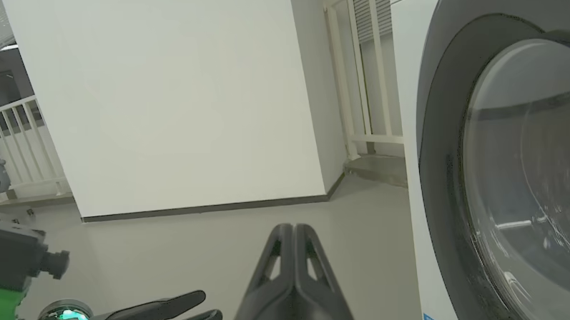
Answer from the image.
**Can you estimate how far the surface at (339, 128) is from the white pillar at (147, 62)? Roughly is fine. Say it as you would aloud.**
one hundred three centimetres

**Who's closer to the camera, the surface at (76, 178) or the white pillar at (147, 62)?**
the white pillar at (147, 62)

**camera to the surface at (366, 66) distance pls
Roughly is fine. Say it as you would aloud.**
one hundred seventy-eight centimetres

